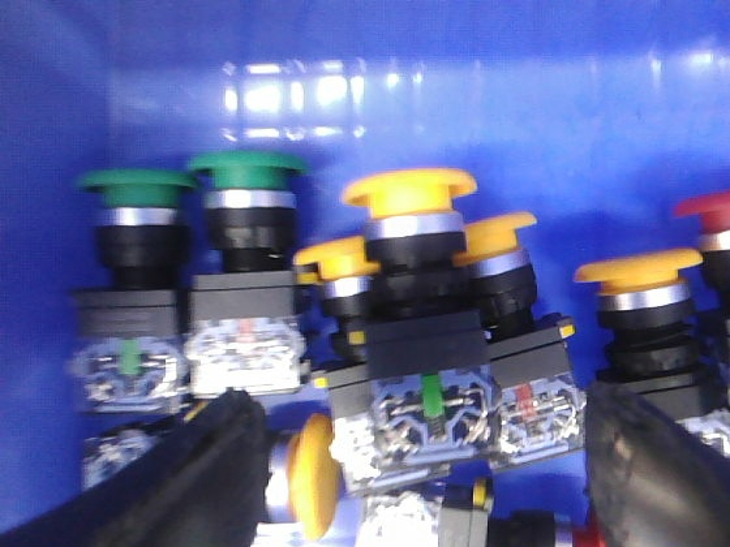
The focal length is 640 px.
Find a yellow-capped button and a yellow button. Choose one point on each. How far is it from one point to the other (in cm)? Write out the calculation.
Yellow-capped button: at (404, 192), depth ≈ 16.9 cm
Yellow button: at (490, 237), depth ≈ 19.3 cm
Offset in the image plane ≈ 2.8 cm
Depth offset = 19.3 − 16.9 = 2.4 cm
Total distance = √(offset in the image plane² + depth offset²) = √(2.8² + 2.4²) = 3.7 cm
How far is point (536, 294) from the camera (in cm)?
19.8
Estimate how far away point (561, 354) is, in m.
0.19
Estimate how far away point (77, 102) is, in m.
0.21
